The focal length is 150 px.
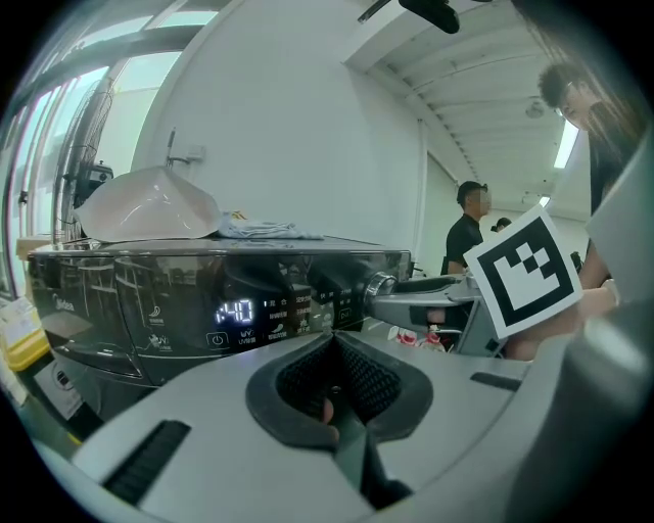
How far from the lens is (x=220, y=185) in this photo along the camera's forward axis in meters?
0.620

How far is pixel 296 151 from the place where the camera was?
2.535 feet

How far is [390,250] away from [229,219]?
9.81 inches

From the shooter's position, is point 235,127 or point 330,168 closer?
point 235,127

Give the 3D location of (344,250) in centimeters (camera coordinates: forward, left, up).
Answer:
(16.9, -1.6, 1.0)

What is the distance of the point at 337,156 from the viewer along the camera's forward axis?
910 mm

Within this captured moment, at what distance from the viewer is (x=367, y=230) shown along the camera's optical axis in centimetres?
117.6

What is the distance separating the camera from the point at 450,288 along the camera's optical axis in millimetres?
124

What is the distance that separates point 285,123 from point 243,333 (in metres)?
1.038

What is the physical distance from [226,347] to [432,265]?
106.15 inches

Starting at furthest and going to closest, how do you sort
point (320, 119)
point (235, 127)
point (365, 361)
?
point (320, 119), point (235, 127), point (365, 361)

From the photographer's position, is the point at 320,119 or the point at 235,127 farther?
the point at 320,119

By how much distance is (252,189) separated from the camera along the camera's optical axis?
2.325 ft

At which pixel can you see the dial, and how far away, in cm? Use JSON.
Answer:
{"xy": [384, 288], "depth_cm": 19.3}

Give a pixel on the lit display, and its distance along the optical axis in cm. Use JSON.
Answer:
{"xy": [236, 311], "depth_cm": 11.3}

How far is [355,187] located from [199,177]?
3.083ft

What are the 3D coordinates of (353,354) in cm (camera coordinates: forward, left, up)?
(8.4, -1.4, -5.8)

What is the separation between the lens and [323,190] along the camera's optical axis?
3.002ft

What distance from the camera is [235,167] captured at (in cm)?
63.5
